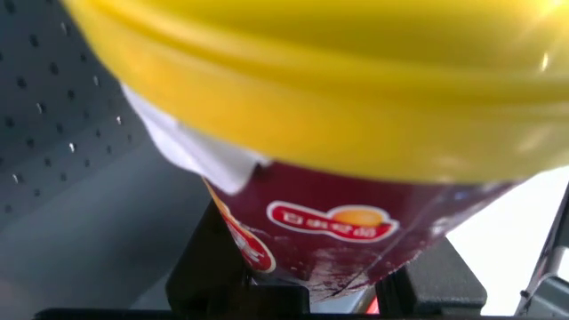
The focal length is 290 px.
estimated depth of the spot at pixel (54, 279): 240mm
